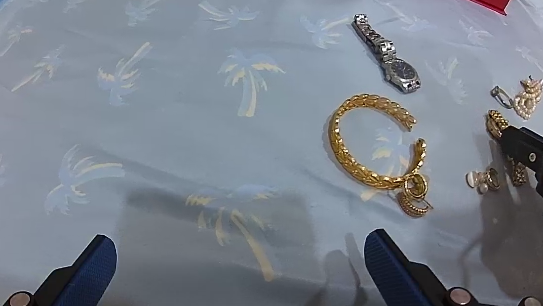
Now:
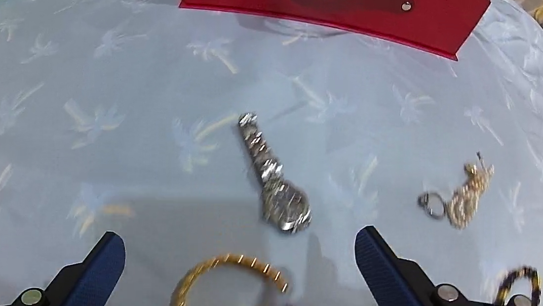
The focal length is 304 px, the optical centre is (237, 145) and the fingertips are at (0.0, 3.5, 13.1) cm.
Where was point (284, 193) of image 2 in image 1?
[399, 63]
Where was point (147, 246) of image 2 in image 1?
[297, 94]
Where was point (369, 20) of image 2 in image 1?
out of view
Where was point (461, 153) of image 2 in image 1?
[518, 74]
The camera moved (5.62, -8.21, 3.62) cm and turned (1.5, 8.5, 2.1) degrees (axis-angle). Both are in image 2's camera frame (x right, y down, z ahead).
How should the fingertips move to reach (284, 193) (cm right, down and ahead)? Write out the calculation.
Same point in image 1: (399, 63)
Lens distortion: too large to triangulate
Depth ~ 16.6 cm
Right of the camera = (x - centre x) * depth / focal length = (284 - 237) * 16.6 / 304 = 2.6 cm
Down from the camera = (y - centre y) * depth / focal length = (193 - 145) * 16.6 / 304 = 2.6 cm
From the fingertips = (right, down, depth) - fingertips = (2.6, 2.6, 16.6) - (0.0, 3.5, 13.1) = (2.6, -0.9, 3.5) cm
Between the fingers? no
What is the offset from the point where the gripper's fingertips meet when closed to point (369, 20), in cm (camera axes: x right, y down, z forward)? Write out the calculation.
Same point in image 1: out of view, so can't triangulate
Depth ~ 27.0 cm
Right of the camera ~ 13.4 cm
Down from the camera ~ -12.6 cm
From the fingertips = (right, down, depth) - fingertips = (13.4, -12.6, 27.0) - (0.0, 3.5, 13.1) = (13.4, -16.1, 13.9) cm
Between the fingers? no
